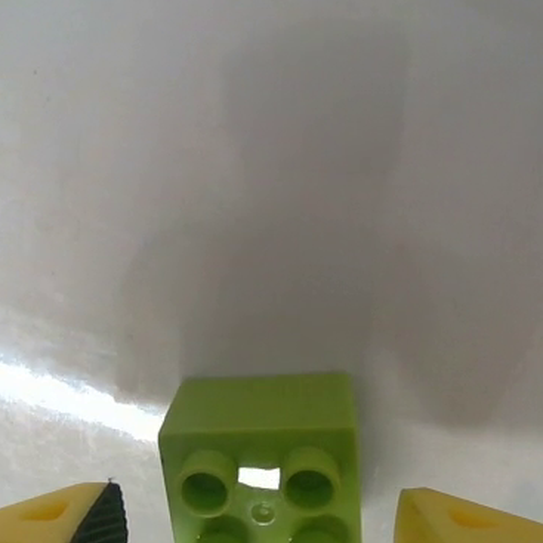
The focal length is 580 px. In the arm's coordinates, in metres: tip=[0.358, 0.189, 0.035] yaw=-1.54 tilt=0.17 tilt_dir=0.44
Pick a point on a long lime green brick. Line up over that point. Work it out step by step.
Long lime green brick: at (258, 450)
Going straight down, the gripper lands at: (258, 511)
Offset right in the image ~ 0.000 m
Offset up in the image ~ 0.011 m
Image right, in the arm's axes = (cos(yaw), sin(yaw)) = (cos(-1.54), sin(-1.54)) = (0.031, -1.000)
Image up, in the arm's axes = (-sin(yaw), cos(yaw)) = (1.000, 0.031)
Move = offset right * image right + offset up * image up = 0.000 * (0.031, -1.000) + 0.011 * (1.000, 0.031) = (0.011, 0.000) m
New position = tip + move = (0.358, 0.189) + (0.011, 0.000) = (0.369, 0.189) m
Length of the move = sqrt(0.011**2 + 0.000**2) = 0.011 m
Lined up before the move (within 0.02 m)? 0.011 < 0.02, so yes
